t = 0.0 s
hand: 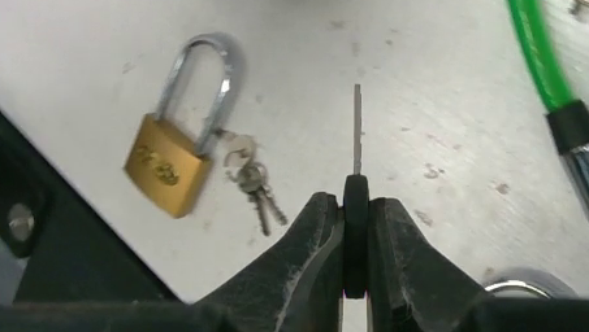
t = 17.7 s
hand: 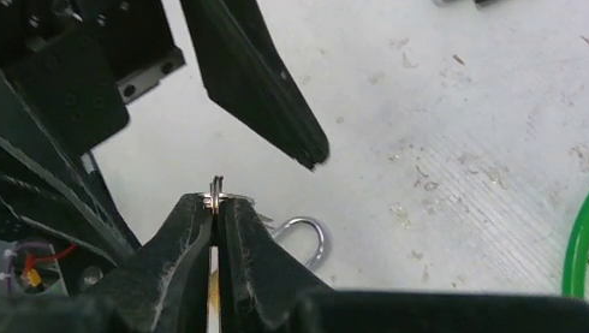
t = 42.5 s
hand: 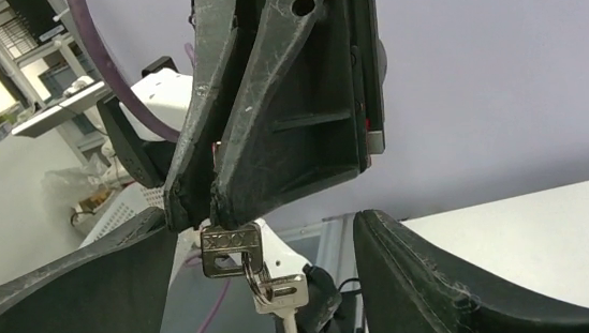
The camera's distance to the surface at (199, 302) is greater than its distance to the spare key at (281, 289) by 389 mm.
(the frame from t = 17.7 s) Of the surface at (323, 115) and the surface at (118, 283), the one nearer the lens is the surface at (118, 283).
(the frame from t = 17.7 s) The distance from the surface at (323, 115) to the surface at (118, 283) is 415 mm.
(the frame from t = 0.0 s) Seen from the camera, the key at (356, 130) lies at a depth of 305 mm.
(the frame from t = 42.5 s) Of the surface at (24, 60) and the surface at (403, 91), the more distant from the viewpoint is the surface at (24, 60).
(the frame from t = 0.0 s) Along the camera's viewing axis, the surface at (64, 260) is 465 mm out.
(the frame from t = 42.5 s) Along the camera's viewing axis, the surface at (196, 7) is 172 mm out.
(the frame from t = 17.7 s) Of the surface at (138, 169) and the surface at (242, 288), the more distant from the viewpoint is the surface at (138, 169).
